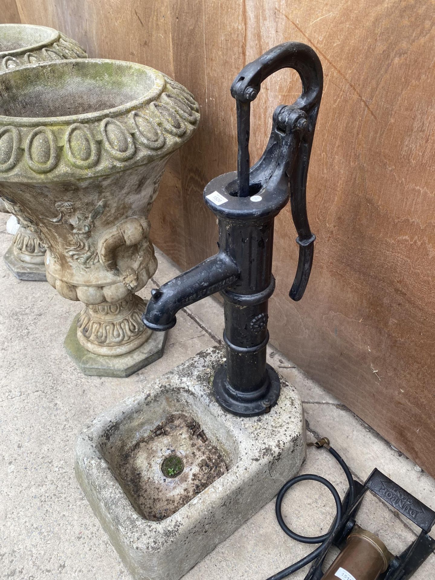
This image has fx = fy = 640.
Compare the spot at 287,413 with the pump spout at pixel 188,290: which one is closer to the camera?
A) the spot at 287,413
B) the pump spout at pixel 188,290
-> B) the pump spout at pixel 188,290
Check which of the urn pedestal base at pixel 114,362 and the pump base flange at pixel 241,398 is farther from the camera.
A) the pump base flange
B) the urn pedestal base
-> B) the urn pedestal base
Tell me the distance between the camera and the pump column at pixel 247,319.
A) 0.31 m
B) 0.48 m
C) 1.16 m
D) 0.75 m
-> C) 1.16 m
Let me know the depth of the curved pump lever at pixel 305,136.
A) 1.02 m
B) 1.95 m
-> A) 1.02 m
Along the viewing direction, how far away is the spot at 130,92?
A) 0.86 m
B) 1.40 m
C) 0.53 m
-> B) 1.40 m
